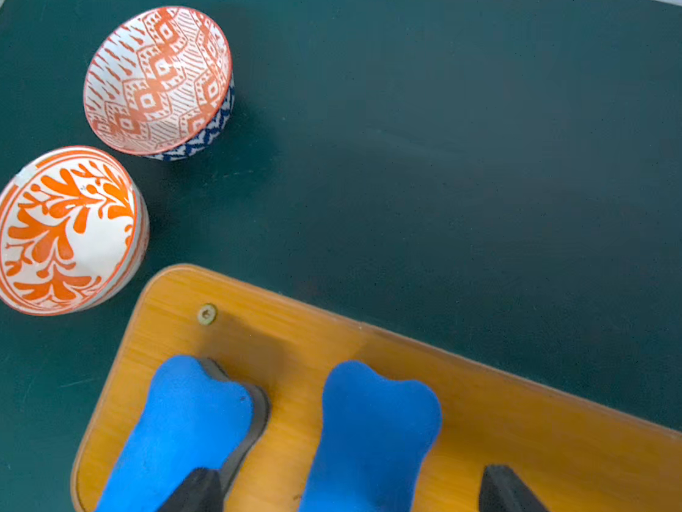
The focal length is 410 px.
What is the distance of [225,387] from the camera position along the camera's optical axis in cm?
13.4

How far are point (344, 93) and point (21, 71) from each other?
1.070 feet

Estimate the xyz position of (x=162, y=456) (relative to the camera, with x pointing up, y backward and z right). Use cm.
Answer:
(-5.9, -12.8, -5.6)

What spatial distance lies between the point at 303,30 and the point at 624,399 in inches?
14.48

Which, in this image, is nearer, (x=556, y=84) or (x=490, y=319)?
(x=490, y=319)

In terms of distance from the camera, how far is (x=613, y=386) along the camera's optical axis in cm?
26.8

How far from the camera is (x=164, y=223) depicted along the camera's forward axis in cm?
34.0

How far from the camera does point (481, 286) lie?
296 millimetres

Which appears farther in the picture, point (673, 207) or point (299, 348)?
point (673, 207)

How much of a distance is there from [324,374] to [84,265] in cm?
25.6

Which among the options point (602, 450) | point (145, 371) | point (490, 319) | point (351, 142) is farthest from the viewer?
point (351, 142)

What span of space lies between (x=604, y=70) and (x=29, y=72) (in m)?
0.52

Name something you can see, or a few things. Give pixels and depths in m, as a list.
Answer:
- orange-brown two-tier shelf (630, 507): 0.128 m

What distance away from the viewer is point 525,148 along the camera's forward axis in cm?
32.1

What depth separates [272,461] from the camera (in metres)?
0.14

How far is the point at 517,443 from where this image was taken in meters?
0.14

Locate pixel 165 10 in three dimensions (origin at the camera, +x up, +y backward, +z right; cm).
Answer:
(18.1, -32.6, -13.9)

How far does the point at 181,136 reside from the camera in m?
0.34
